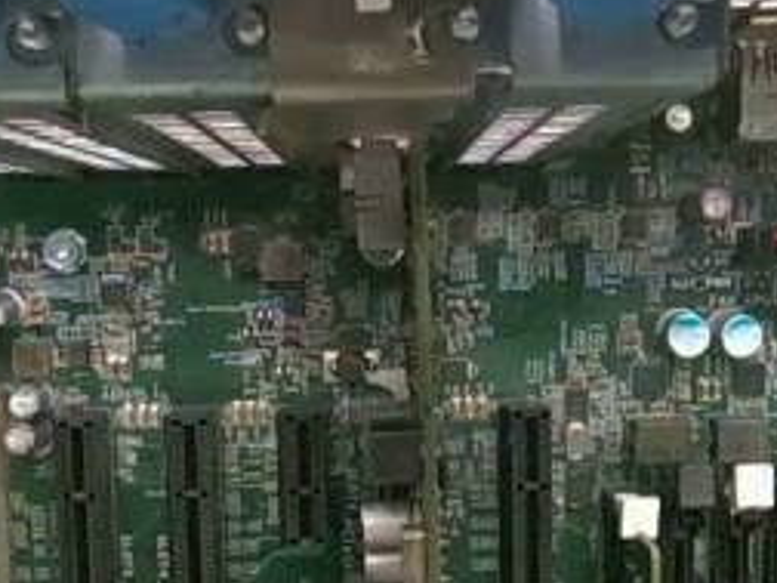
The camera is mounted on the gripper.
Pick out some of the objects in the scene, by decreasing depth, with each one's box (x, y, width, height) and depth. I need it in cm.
black memory slot: [278, 407, 55, 139]; 22.4 cm
blue capacitor: [660, 308, 52, 53]; 21.9 cm

